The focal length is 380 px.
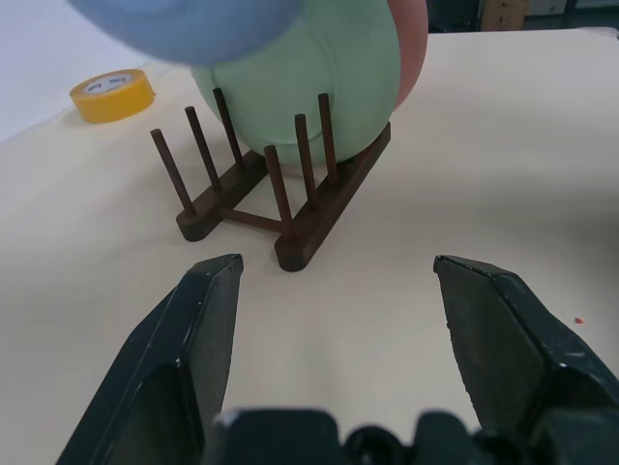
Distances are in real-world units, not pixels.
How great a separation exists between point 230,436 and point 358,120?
0.820 feet

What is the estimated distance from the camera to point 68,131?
498mm

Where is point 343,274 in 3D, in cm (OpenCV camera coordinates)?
(2.3, 2.5, 24.6)

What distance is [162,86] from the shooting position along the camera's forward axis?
0.57 metres

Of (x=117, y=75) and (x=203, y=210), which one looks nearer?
(x=203, y=210)

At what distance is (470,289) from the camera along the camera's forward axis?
0.278ft

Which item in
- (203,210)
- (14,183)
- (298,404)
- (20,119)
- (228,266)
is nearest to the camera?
(228,266)

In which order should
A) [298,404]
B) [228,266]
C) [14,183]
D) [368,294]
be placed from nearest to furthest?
[228,266] < [298,404] < [368,294] < [14,183]

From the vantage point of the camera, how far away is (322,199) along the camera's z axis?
0.28m

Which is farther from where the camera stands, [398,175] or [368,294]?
[398,175]

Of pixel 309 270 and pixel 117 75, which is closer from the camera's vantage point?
pixel 309 270

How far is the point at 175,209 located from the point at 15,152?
0.977ft

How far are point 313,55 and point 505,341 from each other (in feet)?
0.73

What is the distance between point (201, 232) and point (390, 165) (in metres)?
0.17

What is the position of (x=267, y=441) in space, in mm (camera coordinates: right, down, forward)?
(-5, 26, 48)

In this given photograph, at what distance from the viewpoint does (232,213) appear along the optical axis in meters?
0.29

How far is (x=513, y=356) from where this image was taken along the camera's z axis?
6.8cm

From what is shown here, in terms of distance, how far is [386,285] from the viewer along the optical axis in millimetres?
235

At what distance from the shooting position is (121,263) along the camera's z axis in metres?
0.28

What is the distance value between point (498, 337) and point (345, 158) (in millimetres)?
244

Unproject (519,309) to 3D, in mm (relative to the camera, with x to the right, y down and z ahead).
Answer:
(38, 13, 69)

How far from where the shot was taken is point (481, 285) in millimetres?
79
